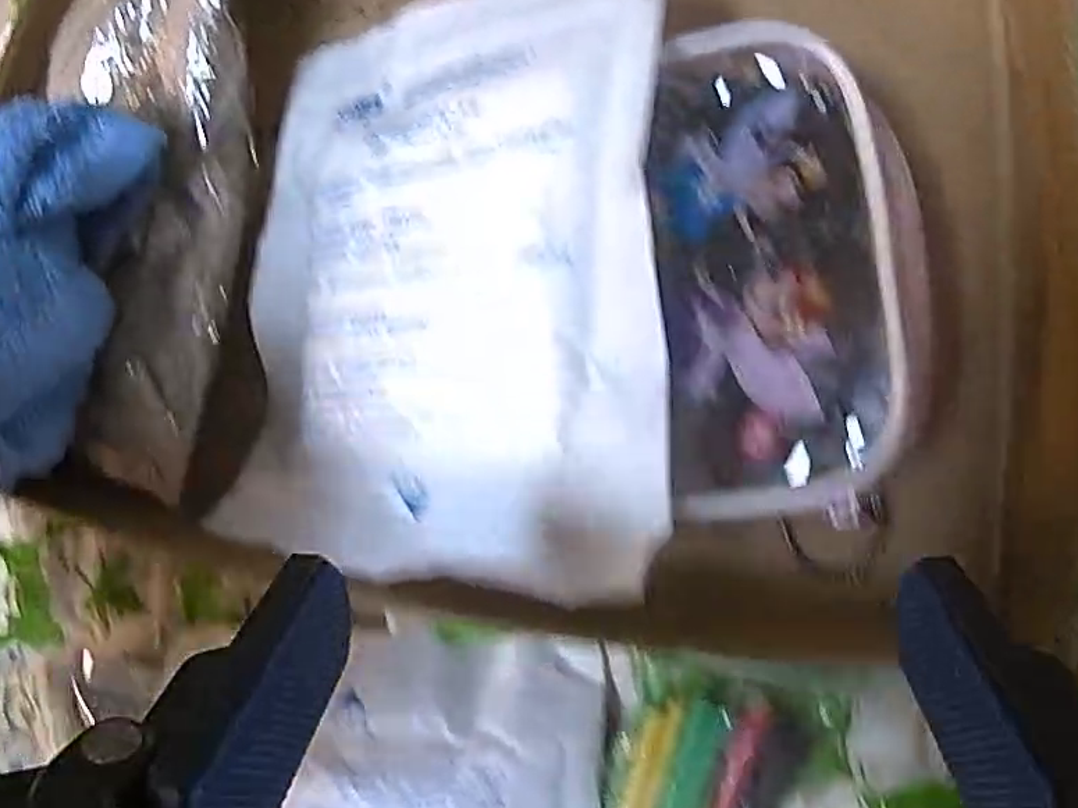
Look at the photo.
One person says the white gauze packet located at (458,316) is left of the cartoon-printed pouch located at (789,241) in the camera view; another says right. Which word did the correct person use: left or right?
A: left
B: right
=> A
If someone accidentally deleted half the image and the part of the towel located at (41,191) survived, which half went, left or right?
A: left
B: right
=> B
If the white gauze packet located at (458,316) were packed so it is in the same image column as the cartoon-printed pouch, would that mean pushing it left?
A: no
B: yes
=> A
